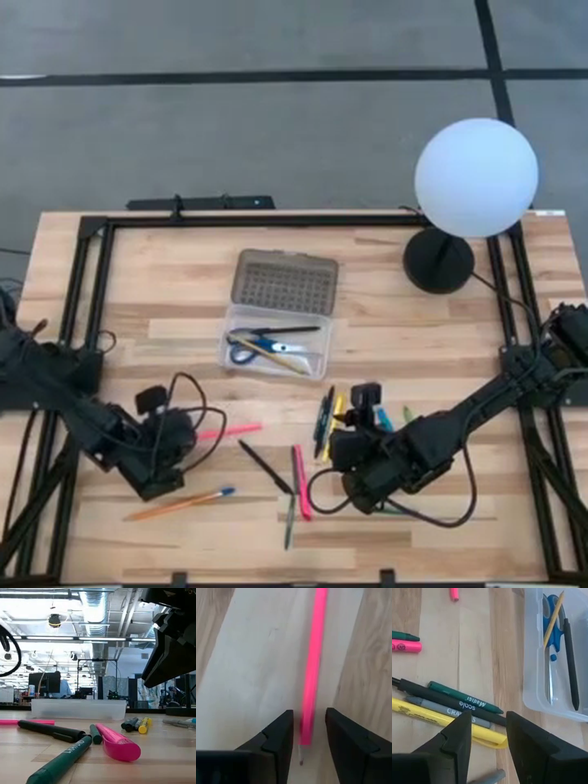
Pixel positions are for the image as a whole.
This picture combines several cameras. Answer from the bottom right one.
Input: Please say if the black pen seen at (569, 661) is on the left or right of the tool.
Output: right
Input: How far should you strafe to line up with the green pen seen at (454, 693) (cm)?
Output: left by 2.8 cm
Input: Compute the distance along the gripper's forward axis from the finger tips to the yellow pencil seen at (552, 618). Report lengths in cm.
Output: about 18.8 cm
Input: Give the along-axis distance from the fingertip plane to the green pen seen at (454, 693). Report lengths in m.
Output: about 0.059 m
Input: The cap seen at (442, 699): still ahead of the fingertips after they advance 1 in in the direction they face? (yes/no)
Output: yes
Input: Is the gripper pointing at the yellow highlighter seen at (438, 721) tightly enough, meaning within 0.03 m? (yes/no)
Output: no
